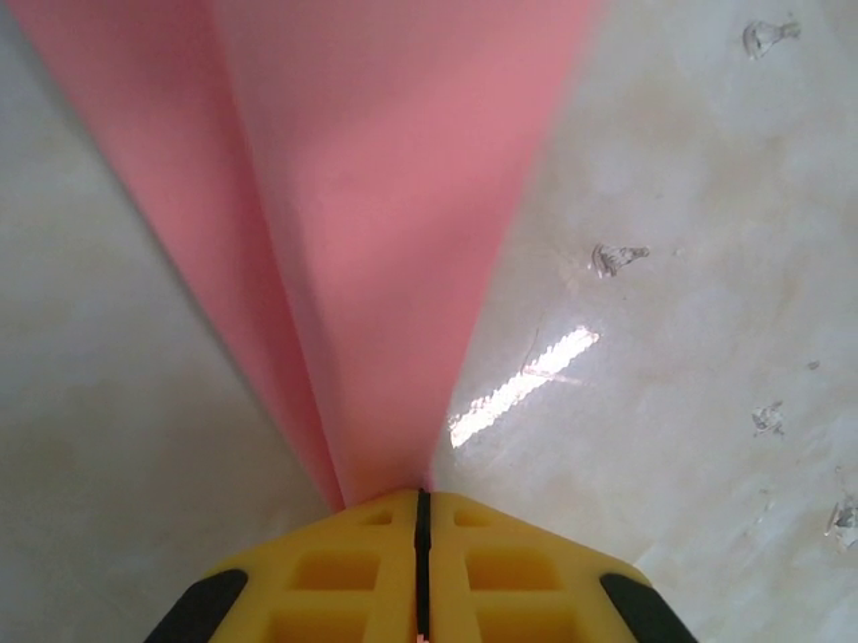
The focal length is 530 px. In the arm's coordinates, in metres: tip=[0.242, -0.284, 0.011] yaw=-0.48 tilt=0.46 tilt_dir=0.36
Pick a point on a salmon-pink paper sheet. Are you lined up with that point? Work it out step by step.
Salmon-pink paper sheet: pixel (323, 157)
Going straight down, the gripper lands at: (422, 514)
Error right in the image ≈ -0.017 m
Error up in the image ≈ 0.061 m
Image right, in the arm's axes = (cos(yaw), sin(yaw)) = (cos(-0.48), sin(-0.48)) = (0.887, -0.462)
Image up, in the arm's axes = (-sin(yaw), cos(yaw)) = (0.462, 0.887)
Move = error right × image right + error up × image up = -0.017 × (0.887, -0.462) + 0.061 × (0.462, 0.887) = (0.013, 0.062) m
Target = tip + move = (0.242, -0.284) + (0.013, 0.062) = (0.255, -0.222) m
Distance to move = √(0.013² + 0.062²) = 0.063 m
Lined up (within 0.02 m)? 0.063 ≥ 0.02, so no
